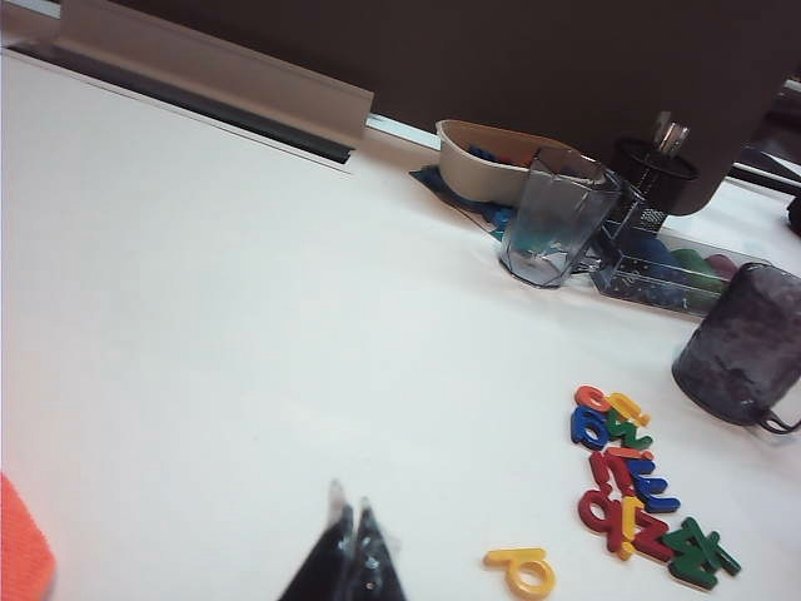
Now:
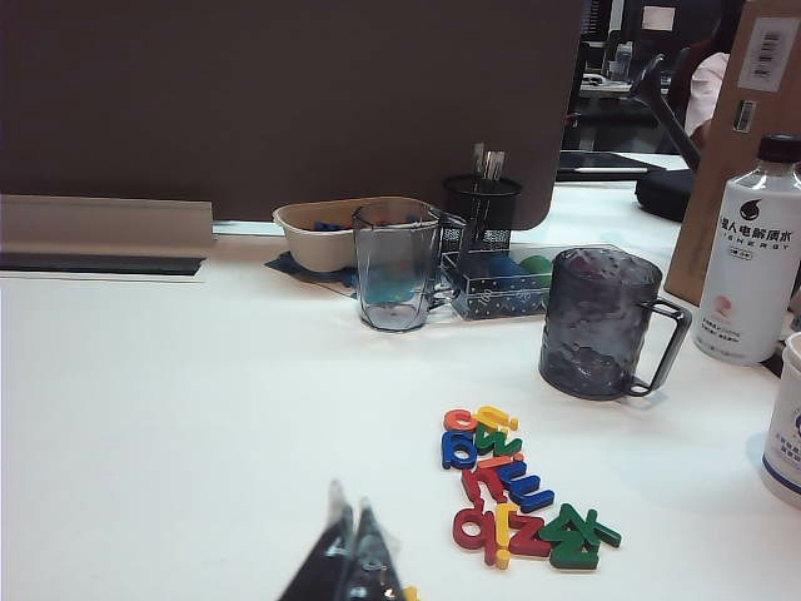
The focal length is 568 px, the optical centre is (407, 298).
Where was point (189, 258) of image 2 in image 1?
[338, 144]
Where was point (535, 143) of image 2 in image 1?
[724, 129]
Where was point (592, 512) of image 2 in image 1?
[715, 535]
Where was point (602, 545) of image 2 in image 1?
[721, 569]
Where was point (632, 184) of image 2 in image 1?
[787, 198]
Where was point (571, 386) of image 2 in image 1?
[704, 398]
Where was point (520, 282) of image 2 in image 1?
[670, 273]
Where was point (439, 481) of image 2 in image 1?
[567, 453]
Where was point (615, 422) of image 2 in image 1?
[742, 449]
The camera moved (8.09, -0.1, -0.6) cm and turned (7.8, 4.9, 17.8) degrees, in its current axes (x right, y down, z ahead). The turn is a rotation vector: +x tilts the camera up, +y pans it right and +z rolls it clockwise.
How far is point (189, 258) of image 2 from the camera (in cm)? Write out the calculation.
In image 1: (338, 144)
Lens distortion: small
With the camera's turn undone = (338, 144) rotated by (-7.8, -4.9, -17.8) degrees = (259, 257)
Shift in x = 259 - 189 = 70 px
Pixels from centre = 259 - 407 = -148 px
Depth = (focal length * move right - pixels from centre * move ahead) / shift = (568 * 8.09 - (-148) * (-0.6)) / 70 = (4595.12 - 88.8) / 70 = 4506.32 / 70 = 64.4 cm
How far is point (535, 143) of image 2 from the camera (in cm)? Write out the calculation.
In image 1: (724, 129)
Lens distortion: small
With the camera's turn undone = (724, 129) rotated by (-7.8, -4.9, -17.8) degrees = (604, 140)
Shift in x = 604 - 535 = 69 px
Pixels from centre = 604 - 407 = 197 px
Depth = (focal length * move right - pixels from centre * move ahead) / shift = (568 * 8.09 - 197 * (-0.6)) / 69 = (4595.12 - (-118.2)) / 69 = 4713.32 / 69 = 68.3 cm
